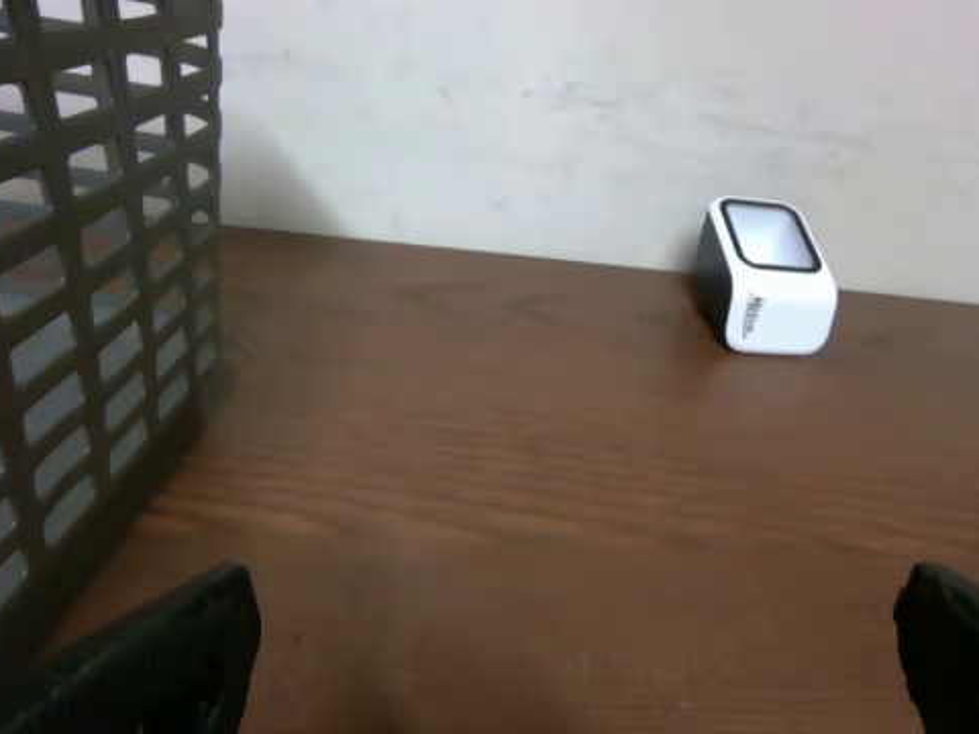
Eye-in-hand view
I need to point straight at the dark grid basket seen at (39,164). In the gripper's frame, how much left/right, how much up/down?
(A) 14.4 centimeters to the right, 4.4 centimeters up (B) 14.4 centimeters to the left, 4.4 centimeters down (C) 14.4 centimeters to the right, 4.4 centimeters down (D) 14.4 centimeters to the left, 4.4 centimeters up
(D)
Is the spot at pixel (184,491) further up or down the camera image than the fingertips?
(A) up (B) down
(A)
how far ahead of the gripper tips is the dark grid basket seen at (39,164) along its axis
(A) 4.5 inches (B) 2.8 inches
(A)
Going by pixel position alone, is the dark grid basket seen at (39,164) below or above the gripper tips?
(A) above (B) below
(A)
